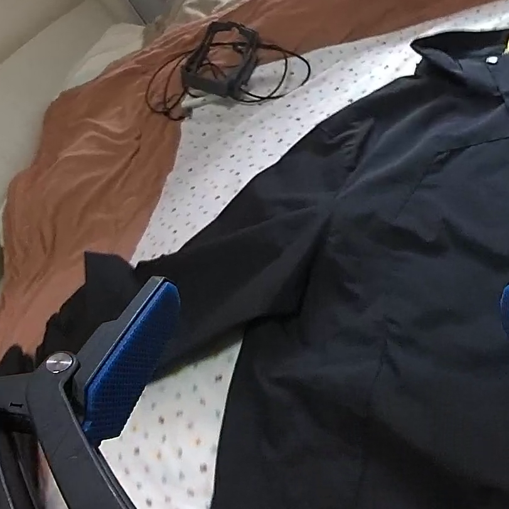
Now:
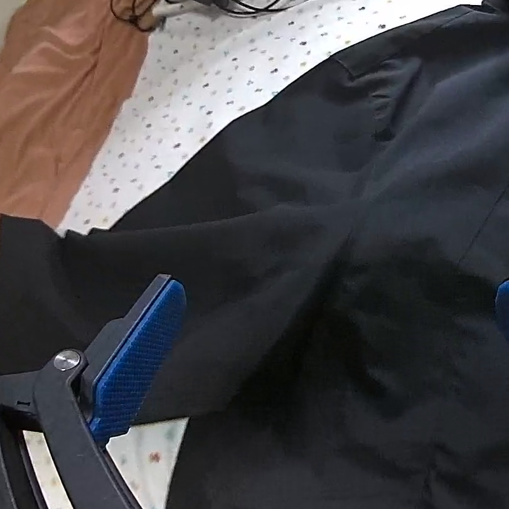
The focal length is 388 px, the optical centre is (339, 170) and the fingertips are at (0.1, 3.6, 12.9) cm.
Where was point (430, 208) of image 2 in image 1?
[373, 197]
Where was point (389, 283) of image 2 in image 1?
[353, 237]
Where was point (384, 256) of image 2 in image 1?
[348, 224]
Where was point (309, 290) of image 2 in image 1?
[307, 248]
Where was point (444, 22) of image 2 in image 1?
[388, 91]
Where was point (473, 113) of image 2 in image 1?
[403, 145]
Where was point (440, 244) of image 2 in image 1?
[379, 214]
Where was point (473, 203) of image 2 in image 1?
[399, 192]
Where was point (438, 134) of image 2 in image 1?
[381, 160]
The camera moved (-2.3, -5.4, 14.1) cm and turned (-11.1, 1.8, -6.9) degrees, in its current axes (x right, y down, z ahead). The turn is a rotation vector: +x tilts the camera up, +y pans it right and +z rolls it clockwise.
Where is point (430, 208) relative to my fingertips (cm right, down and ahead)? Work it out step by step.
In image 1: (373, 197)
Lens distortion: small
Without the rotation = (373, 197) rotated by (11.1, -1.8, 6.9) degrees = (362, 125)
Shift in y = 125 - 208 = -83 px
Pixels from centre = 125 - 170 = -45 px
Depth = (focal length * move down - pixels from centre * move ahead) / shift = (388 * (-5.4) - (-45) * 14.1) / (-83) = (-2095.2 - (-634.5)) / (-83) = -1460.7 / (-83) = 17.6 cm
Right of the camera ~ 4.3 cm
Down from the camera ~ 1.8 cm
From the fingertips = (right, down, depth) - fingertips = (4.3, 1.8, 17.6) - (0.1, 3.6, 12.9) = (4.2, -1.8, 4.7) cm
Between the fingers? no
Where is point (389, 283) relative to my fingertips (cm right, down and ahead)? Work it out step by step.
In image 1: (353, 237)
Lens distortion: small
Without the rotation = (353, 237) rotated by (11.1, -1.8, 6.9) degrees = (337, 162)
Shift in y = 162 - 283 = -121 px
Pixels from centre = 162 - 170 = -8 px
Depth = (focal length * move down - pixels from centre * move ahead) / shift = (388 * (-5.4) - (-8) * 14.1) / (-121) = (-2095.2 - (-112.8)) / (-121) = -1982.4 / (-121) = 16.4 cm
Right of the camera ~ 2.2 cm
Down from the camera ~ 5.0 cm
From the fingertips = (right, down, depth) - fingertips = (2.2, 5.0, 16.4) - (0.1, 3.6, 12.9) = (2.1, 1.4, 3.5) cm
Between the fingers? no
